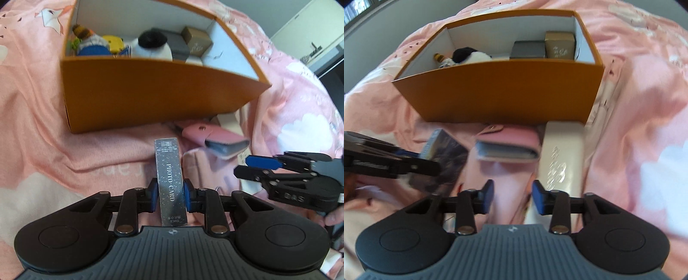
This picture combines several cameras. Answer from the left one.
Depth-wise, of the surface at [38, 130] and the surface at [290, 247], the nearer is the surface at [290, 247].
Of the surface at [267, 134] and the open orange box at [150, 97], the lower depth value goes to the open orange box at [150, 97].
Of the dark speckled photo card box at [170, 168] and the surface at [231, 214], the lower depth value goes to the surface at [231, 214].
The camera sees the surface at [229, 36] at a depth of 10.4 inches.
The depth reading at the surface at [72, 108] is 4.8 inches.
